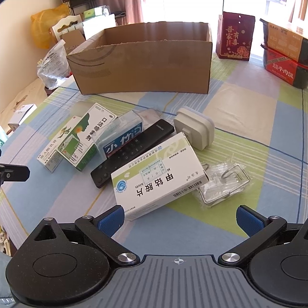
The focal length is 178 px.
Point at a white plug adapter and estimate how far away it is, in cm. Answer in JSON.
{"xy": [195, 128], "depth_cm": 25.1}
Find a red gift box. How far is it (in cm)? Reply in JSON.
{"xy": [235, 39], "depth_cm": 42.6}
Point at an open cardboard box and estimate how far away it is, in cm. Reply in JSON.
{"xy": [143, 68], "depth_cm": 33.8}
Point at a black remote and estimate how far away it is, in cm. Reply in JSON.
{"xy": [133, 151], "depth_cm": 26.7}
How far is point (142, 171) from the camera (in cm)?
22.8
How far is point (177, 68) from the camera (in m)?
0.332
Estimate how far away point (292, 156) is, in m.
0.284
